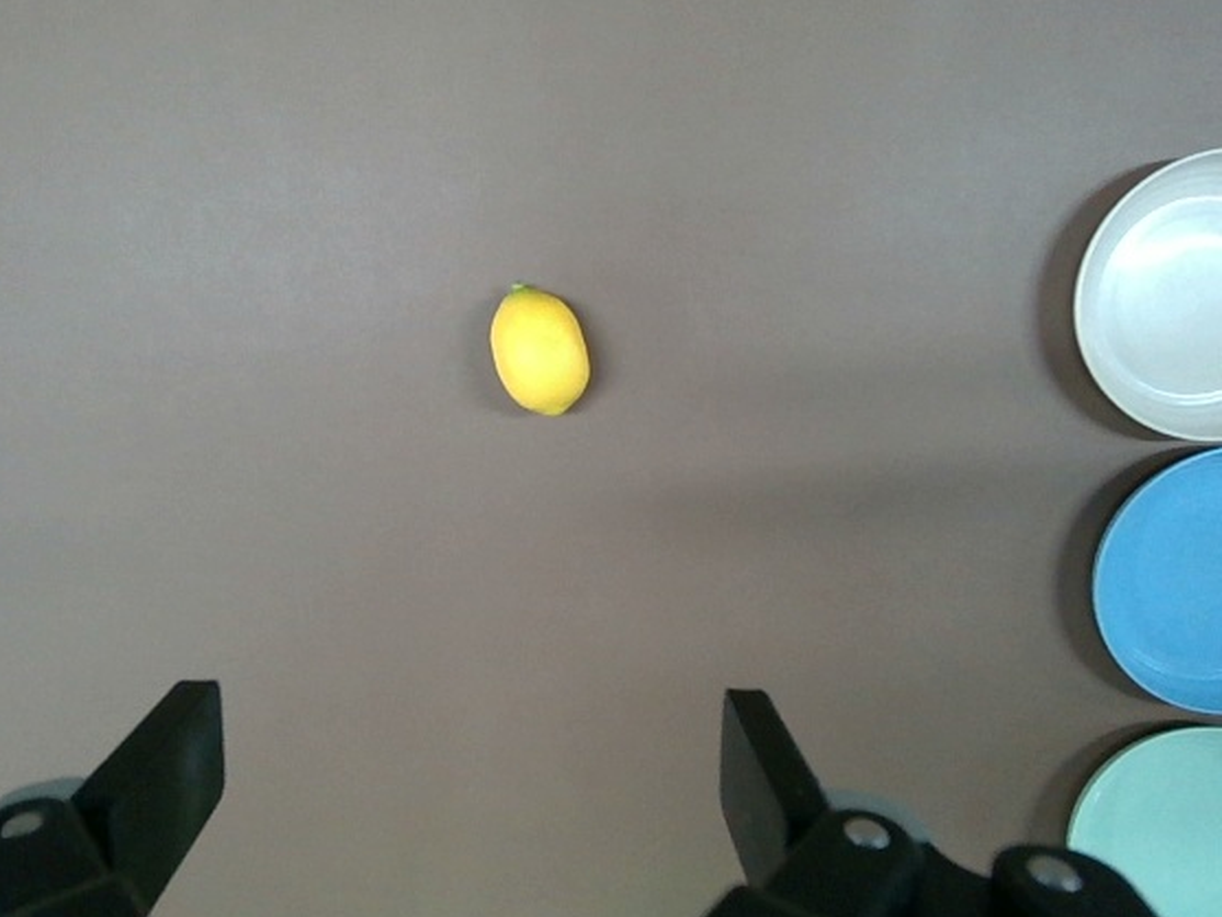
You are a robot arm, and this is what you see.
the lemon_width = 6.0 cm
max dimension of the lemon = 9.1 cm
